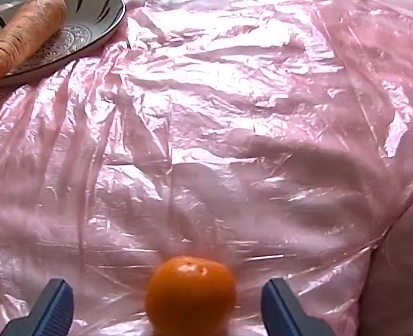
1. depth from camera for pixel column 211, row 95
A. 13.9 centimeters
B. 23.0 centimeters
B
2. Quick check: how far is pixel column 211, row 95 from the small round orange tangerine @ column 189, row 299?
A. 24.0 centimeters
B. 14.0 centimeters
B
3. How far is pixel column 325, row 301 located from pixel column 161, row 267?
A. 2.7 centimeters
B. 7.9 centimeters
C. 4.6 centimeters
B
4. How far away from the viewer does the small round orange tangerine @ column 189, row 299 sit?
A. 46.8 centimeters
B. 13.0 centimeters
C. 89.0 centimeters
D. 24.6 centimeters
B
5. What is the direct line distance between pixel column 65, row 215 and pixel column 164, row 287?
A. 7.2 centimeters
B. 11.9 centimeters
A
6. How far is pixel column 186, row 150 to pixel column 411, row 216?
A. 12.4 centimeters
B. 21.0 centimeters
A
